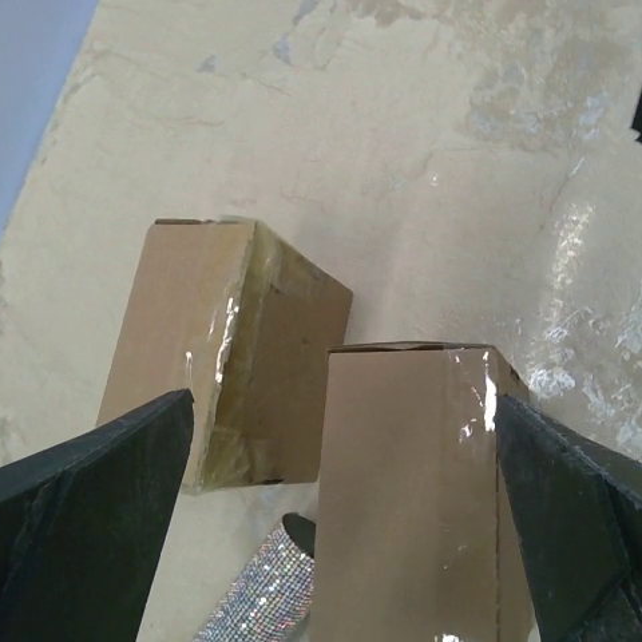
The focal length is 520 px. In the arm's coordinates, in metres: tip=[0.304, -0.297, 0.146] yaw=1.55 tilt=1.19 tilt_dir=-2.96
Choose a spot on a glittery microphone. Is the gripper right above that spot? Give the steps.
Glittery microphone: at (266, 602)
Spot straight below the gripper: (383, 421)
Gap right in the image: about -0.091 m
Gap up in the image: about -0.072 m
Image right, in the arm's axes = (cos(yaw), sin(yaw)) = (cos(1.55), sin(1.55)) = (0.021, 1.000)
Image up, in the arm's axes = (-sin(yaw), cos(yaw)) = (-1.000, 0.021)
Move = gap right * image right + gap up * image up = -0.091 * (0.021, 1.000) + (-0.072) * (-1.000, 0.021) = (0.070, -0.093) m
Goal = tip + move = (0.304, -0.297) + (0.070, -0.093) = (0.374, -0.390) m
Length of the move = sqrt(0.070^2 + (-0.093)^2) = 0.116 m
Lined up (within 0.02 m)? 0.116 >= 0.02, so no
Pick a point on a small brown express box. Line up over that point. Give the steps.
Small brown express box: at (234, 320)
Spot straight below the gripper: (383, 421)
Gap right in the image: about -0.066 m
Gap up in the image: about 0.045 m
Image right, in the arm's axes = (cos(yaw), sin(yaw)) = (cos(1.55), sin(1.55)) = (0.021, 1.000)
Image up, in the arm's axes = (-sin(yaw), cos(yaw)) = (-1.000, 0.021)
Move = gap right * image right + gap up * image up = -0.066 * (0.021, 1.000) + 0.045 * (-1.000, 0.021) = (-0.046, -0.065) m
Goal = tip + move = (0.304, -0.297) + (-0.046, -0.065) = (0.258, -0.362) m
Length of the move = sqrt((-0.046)^2 + (-0.065)^2) = 0.080 m
Already lined up (within 0.02 m)? 0.080 >= 0.02, so no
